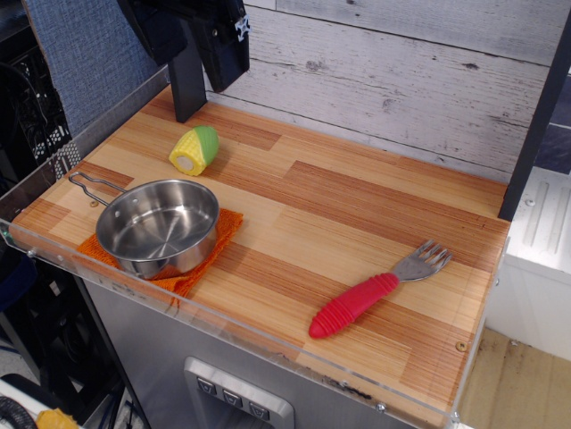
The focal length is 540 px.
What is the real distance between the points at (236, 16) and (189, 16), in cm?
3.4
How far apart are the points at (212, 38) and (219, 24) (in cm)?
0.8
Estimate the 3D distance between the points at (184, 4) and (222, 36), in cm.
3.0
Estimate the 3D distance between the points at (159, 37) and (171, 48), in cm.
1.3
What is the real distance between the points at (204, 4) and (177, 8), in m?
0.029
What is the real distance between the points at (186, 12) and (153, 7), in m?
0.033
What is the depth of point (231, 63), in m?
0.308
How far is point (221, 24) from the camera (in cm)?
27.5
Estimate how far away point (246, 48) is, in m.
0.303
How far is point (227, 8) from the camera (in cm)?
26.6
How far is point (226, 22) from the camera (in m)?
0.272
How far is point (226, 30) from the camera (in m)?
0.276
